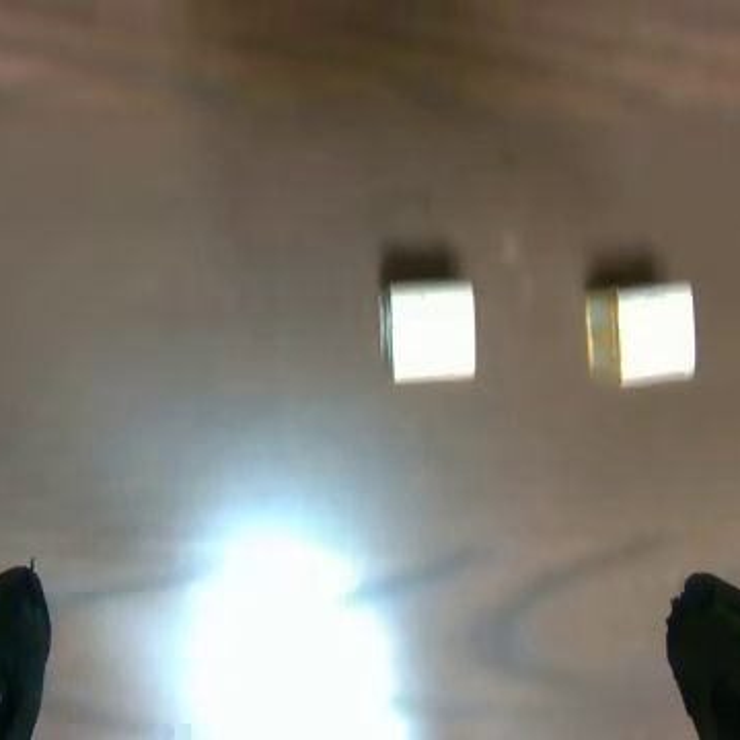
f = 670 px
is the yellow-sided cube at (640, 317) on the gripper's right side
yes
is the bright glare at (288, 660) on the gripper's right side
no
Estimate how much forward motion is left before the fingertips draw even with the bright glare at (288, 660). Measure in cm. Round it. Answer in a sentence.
To be level with the bright glare at (288, 660), the gripper must still advance 13 centimetres.
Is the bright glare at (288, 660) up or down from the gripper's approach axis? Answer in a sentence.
In the gripper frame, pointing straight at the bright glare at (288, 660) requires the gripper to move down.
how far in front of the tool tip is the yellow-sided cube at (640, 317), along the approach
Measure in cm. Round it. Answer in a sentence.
Ignoring sideways offset, the yellow-sided cube at (640, 317) is ahead of the fingertips along the gripper's axis by 16 centimetres.
